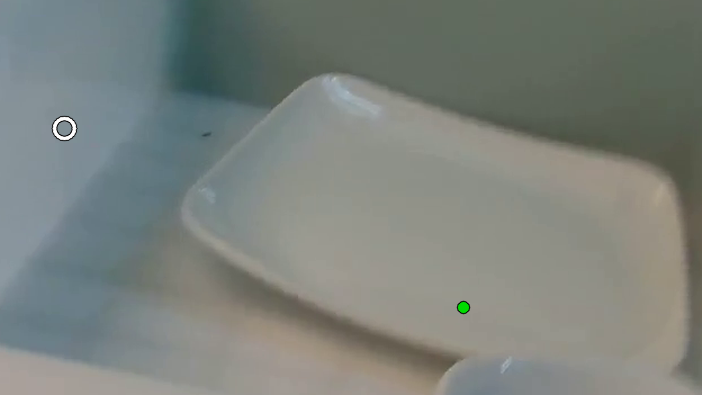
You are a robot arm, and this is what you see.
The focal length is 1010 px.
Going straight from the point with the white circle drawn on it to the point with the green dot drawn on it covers 19.0 centimeters.
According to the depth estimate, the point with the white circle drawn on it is 46.5 centimeters from the camera.
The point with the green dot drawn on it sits 44.9 centimeters from the camera.
